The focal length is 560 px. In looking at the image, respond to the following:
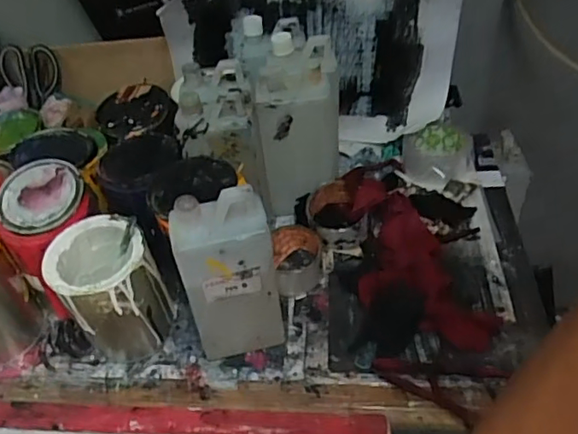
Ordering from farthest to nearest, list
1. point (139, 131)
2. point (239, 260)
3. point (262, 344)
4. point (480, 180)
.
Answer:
1. point (480, 180)
2. point (139, 131)
3. point (262, 344)
4. point (239, 260)

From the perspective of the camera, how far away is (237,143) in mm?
656

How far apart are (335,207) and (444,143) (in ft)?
0.743

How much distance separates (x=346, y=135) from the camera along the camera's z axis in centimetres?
90.6

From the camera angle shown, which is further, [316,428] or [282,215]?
[282,215]

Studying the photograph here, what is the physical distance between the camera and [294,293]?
2.296 ft

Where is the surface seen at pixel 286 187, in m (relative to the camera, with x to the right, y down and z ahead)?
(-0.004, -0.040, 0.774)

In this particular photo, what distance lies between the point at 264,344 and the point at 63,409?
22.4cm

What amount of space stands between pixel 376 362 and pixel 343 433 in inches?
3.46

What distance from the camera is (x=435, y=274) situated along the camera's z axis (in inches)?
27.29

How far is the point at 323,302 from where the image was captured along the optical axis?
687 millimetres

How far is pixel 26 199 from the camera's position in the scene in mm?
631

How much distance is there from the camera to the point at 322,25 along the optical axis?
31.60 inches

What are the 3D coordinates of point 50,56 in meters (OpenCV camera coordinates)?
(-0.358, -0.241, 0.829)

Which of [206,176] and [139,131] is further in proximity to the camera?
[139,131]

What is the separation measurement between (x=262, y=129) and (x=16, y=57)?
41.2 centimetres

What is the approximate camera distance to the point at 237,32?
0.801 metres

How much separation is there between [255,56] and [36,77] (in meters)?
0.348

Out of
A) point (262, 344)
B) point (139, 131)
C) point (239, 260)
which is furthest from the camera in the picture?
point (139, 131)

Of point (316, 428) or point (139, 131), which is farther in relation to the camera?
point (139, 131)

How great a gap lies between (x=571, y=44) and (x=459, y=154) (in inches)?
11.26

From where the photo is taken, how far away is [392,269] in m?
0.694

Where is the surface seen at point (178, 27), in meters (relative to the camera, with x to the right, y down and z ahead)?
(-0.156, -0.265, 0.781)
